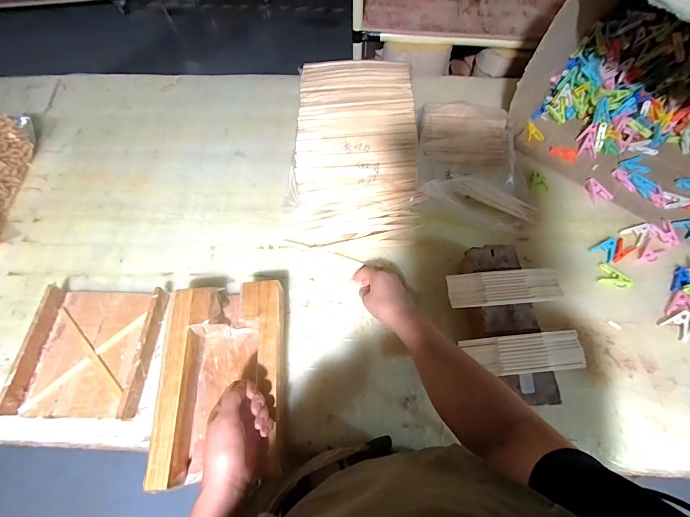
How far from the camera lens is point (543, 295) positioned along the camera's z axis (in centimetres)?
49.7

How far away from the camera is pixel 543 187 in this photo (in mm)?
676

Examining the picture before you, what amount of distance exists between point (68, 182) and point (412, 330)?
2.584ft

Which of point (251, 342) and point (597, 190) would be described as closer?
point (251, 342)

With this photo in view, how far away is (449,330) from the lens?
0.548 metres

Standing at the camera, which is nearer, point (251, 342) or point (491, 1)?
point (251, 342)

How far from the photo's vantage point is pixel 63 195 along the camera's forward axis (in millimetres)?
680

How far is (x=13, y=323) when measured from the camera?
55.7cm

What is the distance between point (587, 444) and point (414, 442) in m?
0.247

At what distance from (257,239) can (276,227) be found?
0.143 ft

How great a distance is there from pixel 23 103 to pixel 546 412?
1353 mm

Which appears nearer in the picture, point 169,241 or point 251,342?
point 251,342

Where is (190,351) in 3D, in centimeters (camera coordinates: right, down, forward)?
(-23.7, 14.4, 49.5)

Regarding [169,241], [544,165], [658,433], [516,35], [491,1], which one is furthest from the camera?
[491,1]

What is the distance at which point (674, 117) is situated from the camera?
725 millimetres

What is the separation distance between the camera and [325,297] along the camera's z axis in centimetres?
57.4

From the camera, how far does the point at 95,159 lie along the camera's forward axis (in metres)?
0.728

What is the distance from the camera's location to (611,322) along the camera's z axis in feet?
1.798

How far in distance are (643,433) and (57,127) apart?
1.296 meters

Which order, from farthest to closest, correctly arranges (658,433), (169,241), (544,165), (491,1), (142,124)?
1. (491,1)
2. (142,124)
3. (544,165)
4. (169,241)
5. (658,433)

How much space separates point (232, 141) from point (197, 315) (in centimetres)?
43.8

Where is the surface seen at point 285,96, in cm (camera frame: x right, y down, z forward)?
(-14.8, -40.3, 80.2)

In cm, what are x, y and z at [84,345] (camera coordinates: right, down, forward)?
(-43.5, 14.5, 53.7)
